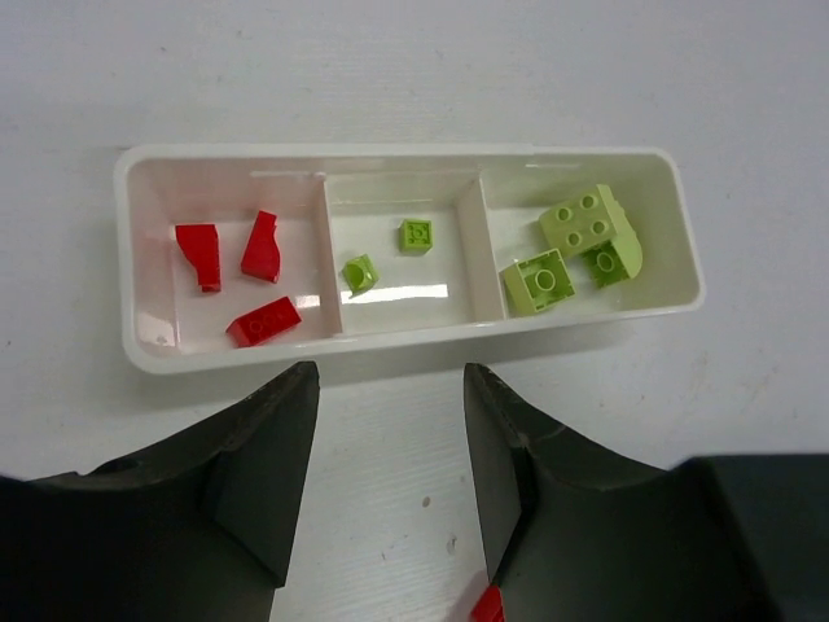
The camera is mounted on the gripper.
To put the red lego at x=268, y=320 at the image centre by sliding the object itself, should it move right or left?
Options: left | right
right

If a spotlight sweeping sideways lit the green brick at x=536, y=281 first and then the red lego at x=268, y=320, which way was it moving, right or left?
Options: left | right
left

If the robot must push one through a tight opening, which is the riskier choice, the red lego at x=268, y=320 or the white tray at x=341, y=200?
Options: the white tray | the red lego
the white tray

